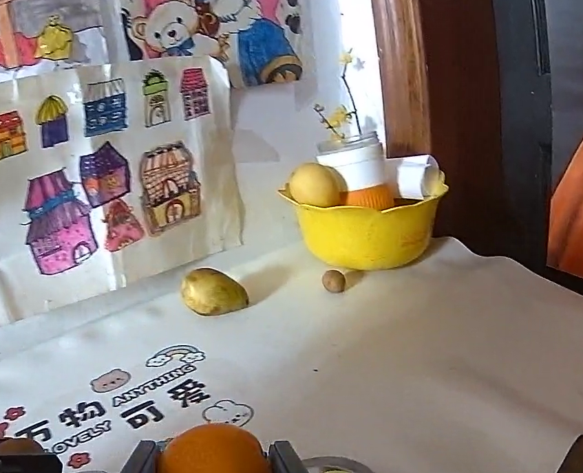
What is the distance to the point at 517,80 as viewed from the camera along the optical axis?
2.535 ft

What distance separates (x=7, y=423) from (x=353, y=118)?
56.0 centimetres

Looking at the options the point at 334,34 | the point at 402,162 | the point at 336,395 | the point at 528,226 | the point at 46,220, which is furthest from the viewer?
the point at 528,226

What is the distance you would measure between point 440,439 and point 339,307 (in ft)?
0.761

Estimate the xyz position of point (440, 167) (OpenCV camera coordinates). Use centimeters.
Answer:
(21.7, -10.5, 72.5)

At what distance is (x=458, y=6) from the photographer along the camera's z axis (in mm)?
695

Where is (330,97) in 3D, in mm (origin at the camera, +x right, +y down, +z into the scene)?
(60, -207, 744)

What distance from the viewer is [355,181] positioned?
0.616 metres

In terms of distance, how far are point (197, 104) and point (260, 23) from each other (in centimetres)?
15.0

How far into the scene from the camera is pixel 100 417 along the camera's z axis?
407mm

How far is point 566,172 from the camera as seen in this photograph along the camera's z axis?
29.67 inches

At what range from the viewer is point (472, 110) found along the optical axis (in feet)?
2.487

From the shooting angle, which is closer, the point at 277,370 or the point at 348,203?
the point at 277,370

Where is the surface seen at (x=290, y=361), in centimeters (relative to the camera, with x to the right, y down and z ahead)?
(0.0, 11.7, 47.6)

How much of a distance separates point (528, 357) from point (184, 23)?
527 mm

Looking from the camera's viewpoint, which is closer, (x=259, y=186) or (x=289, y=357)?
(x=289, y=357)

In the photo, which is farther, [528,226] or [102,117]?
[528,226]

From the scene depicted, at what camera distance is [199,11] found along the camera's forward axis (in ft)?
1.943

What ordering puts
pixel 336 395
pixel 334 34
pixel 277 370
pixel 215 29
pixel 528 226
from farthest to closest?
1. pixel 528 226
2. pixel 334 34
3. pixel 215 29
4. pixel 277 370
5. pixel 336 395

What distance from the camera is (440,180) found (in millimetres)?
662

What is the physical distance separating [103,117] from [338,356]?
1.171ft

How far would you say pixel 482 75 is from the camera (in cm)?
76.2

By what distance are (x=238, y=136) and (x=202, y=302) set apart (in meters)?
0.237
